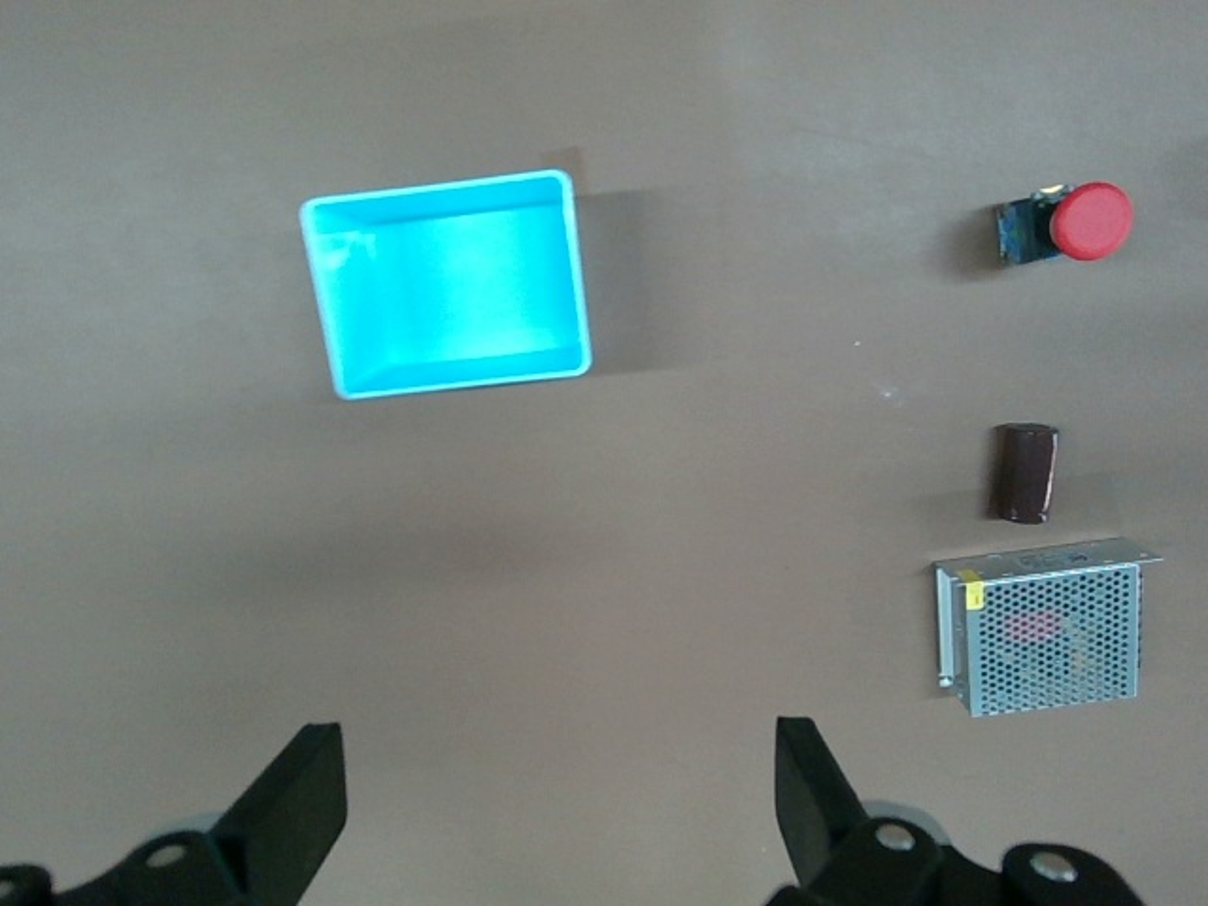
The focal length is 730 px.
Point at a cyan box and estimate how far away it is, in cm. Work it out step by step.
Position in the image: (448, 285)
Endpoints: (317, 303), (580, 270)
Apparent size = sqrt((580 - 317)^2 + (303 - 270)^2) = 265 px
Actual size ≈ 15.7 cm
Distance from the camera = focal length * actual size / apparent size = 730 * 15.7 / 265 = 43.2 cm
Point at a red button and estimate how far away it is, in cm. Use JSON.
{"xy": [1088, 219], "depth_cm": 37.5}
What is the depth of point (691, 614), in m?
0.515
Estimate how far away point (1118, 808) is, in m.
0.545
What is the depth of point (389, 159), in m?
0.446
